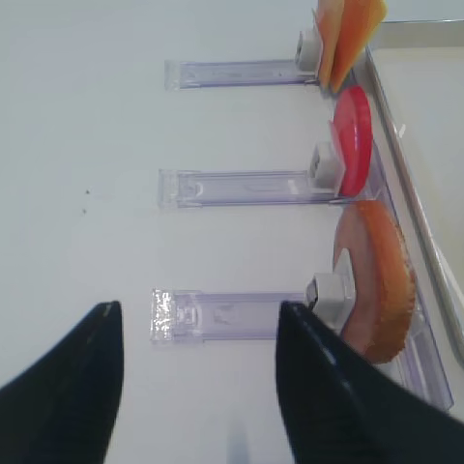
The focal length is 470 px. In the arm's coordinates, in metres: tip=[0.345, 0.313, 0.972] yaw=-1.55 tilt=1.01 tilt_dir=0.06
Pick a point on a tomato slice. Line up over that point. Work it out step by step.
Tomato slice: at (354, 139)
Spot straight below the gripper: (221, 457)
Offset right in the image ≈ 0.104 m
Offset up in the image ≈ 0.190 m
Image right, in the arm's axes = (cos(yaw), sin(yaw)) = (cos(-1.55), sin(-1.55)) = (0.021, -1.000)
Image up, in the arm's axes = (-sin(yaw), cos(yaw)) = (1.000, 0.021)
Move = offset right × image right + offset up × image up = 0.104 × (0.021, -1.000) + 0.190 × (1.000, 0.021) = (0.192, -0.100) m
Target = tip + move = (0.345, 0.313) + (0.192, -0.100) = (0.537, 0.213) m
Length of the move = √(0.192² + (-0.100)²) = 0.216 m
Already lined up (within 0.02 m)? 0.216 ≥ 0.02, so no
